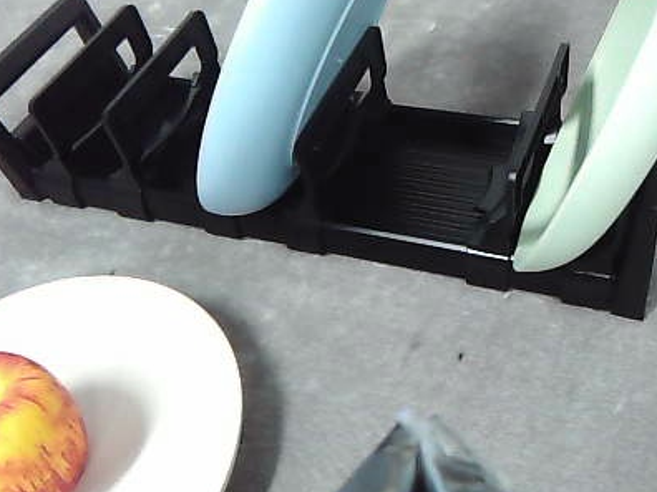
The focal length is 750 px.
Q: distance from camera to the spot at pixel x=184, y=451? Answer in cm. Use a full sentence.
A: The range from the camera to the spot at pixel x=184, y=451 is 35 cm.
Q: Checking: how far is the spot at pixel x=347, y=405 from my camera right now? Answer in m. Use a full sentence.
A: The z-distance from the camera to the spot at pixel x=347, y=405 is 0.36 m.
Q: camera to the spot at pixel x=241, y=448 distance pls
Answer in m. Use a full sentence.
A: Relative to the camera, the spot at pixel x=241, y=448 sits at a depth of 0.36 m.
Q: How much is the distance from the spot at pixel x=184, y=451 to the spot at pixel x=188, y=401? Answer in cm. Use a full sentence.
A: The segment joining the spot at pixel x=184, y=451 and the spot at pixel x=188, y=401 has a length of 3 cm.
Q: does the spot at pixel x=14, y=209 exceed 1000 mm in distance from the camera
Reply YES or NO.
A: NO
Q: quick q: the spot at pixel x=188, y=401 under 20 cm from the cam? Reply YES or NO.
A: NO
